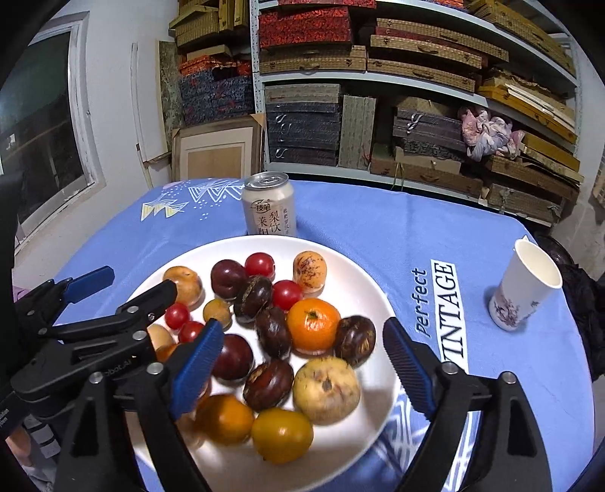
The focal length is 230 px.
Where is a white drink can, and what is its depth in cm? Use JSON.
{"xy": [269, 209], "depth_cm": 25.6}
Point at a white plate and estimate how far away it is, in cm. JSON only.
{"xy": [378, 302], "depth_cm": 19.0}
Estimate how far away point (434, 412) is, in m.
0.05
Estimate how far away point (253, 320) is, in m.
0.19
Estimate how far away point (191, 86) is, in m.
1.06
